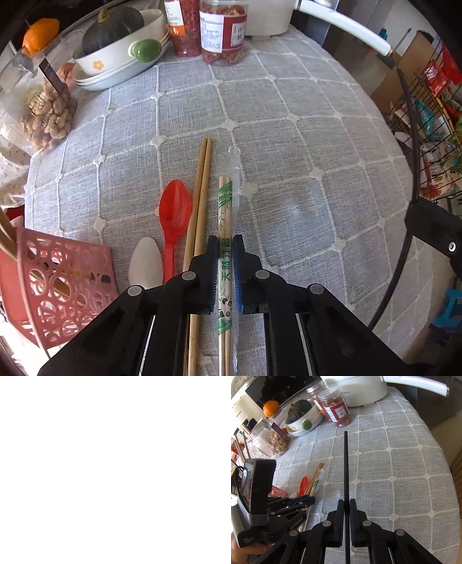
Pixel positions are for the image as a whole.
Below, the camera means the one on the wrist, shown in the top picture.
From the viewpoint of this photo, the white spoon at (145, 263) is 124 mm away.
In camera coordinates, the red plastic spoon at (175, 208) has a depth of 138 mm.
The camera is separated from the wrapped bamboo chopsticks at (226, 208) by 127 mm.
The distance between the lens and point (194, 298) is 69 mm.
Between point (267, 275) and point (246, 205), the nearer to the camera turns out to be point (267, 275).
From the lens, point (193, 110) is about 176 mm away.
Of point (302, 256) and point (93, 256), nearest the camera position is point (93, 256).
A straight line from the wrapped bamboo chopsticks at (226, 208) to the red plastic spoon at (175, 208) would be 43 mm long.
